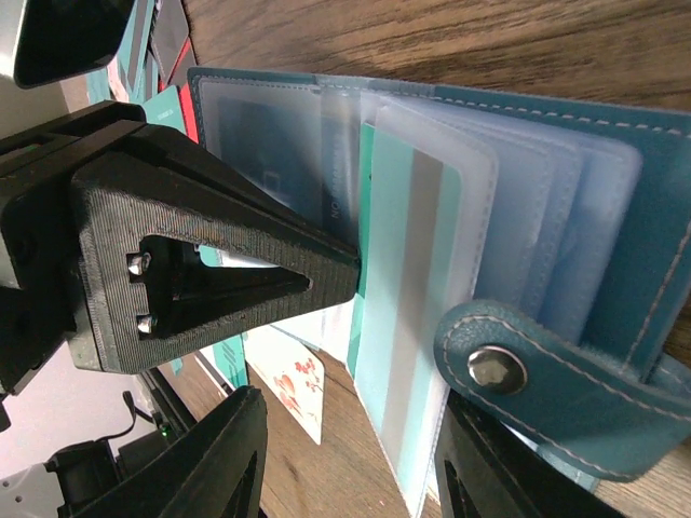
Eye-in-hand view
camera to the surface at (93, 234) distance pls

About 4.1 inches

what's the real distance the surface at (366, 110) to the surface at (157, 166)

About 2.3 inches

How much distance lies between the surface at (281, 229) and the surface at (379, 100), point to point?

About 1.7 inches

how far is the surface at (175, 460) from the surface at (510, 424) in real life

About 2.2 inches

